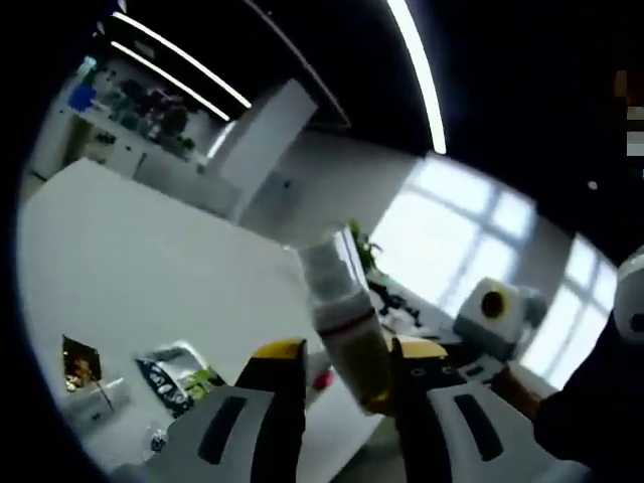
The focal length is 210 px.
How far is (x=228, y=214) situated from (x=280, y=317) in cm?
163.4

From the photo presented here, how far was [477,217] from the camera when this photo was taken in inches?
82.23

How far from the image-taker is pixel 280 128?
2364mm

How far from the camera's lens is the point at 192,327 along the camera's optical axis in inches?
11.46

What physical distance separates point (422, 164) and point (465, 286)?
1.580 meters

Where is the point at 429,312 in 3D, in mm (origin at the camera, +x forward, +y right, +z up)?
(2077, 919, -686)

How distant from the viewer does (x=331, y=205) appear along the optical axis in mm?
2785

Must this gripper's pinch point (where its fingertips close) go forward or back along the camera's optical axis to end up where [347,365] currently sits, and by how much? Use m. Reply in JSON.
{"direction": "back", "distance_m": 0.036}

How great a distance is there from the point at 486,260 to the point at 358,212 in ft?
5.373

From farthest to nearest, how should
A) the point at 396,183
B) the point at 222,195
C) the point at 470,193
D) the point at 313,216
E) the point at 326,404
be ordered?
the point at 313,216, the point at 396,183, the point at 470,193, the point at 222,195, the point at 326,404

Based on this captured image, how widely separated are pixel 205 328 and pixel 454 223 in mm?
2450

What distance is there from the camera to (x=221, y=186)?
5.285 feet

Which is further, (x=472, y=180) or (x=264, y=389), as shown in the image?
(x=472, y=180)

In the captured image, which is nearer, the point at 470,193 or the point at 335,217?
the point at 470,193

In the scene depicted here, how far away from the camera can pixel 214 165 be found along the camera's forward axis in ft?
7.212

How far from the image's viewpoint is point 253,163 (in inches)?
94.94

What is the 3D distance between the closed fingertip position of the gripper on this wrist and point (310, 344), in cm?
43.3

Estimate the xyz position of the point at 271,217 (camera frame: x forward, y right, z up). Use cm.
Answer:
(309.9, -108.7, 45.7)

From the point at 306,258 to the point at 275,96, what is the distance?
2.813 metres

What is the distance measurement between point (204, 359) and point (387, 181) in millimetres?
2671

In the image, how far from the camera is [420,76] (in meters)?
1.322

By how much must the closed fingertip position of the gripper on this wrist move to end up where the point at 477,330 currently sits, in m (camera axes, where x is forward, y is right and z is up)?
(0.033, 0.126, -0.025)

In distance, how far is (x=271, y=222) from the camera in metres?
3.086

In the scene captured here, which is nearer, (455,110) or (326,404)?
(326,404)

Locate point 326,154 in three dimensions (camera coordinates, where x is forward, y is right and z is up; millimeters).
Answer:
(3012, -246, 1412)

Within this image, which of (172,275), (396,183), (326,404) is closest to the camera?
(326,404)

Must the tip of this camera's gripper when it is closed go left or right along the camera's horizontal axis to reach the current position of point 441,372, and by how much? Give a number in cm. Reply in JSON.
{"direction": "right", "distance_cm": 3.9}
